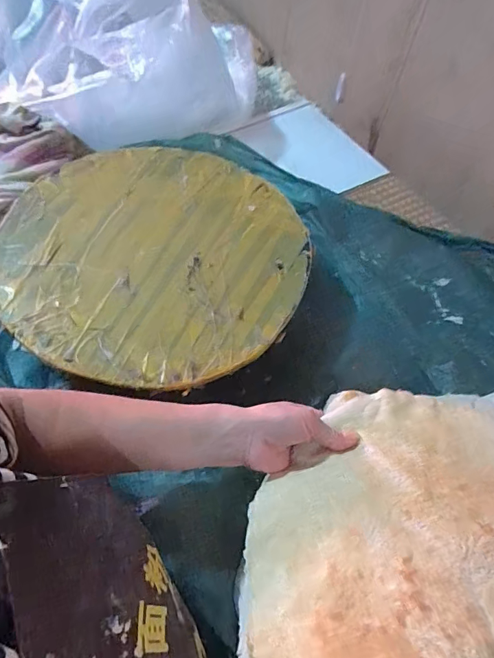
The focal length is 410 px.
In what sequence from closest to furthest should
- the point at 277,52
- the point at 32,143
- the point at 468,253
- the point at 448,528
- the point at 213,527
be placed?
1. the point at 448,528
2. the point at 213,527
3. the point at 468,253
4. the point at 32,143
5. the point at 277,52

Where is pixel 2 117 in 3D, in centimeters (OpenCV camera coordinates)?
(-50.7, -43.4, 87.7)

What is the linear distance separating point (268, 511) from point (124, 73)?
29.24 inches

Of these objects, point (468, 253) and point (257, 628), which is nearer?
point (257, 628)

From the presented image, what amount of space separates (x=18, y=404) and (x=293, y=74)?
1136 mm

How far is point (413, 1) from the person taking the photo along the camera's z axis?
0.794m

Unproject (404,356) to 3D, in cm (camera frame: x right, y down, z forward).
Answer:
(23.0, 4.3, 61.1)

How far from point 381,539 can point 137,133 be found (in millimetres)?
914

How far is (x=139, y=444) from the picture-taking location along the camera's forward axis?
1.196 ft

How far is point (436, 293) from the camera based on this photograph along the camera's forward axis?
69.3 cm

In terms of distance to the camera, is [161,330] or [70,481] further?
[161,330]

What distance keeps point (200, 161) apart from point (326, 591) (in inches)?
23.70

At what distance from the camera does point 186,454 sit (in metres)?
0.370

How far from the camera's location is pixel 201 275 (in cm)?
54.2

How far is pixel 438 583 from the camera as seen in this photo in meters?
0.287

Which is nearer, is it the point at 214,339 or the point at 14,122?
the point at 214,339

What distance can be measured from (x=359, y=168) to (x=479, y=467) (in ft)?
2.250

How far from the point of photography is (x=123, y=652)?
0.766 feet

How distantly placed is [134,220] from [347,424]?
1.305ft

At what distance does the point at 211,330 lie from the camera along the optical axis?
503 millimetres

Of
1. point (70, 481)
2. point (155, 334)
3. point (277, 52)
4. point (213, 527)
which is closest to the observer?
point (70, 481)

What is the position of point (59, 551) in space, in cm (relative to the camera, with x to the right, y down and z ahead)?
(-11.0, 13.1, 23.2)

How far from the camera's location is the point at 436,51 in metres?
0.830
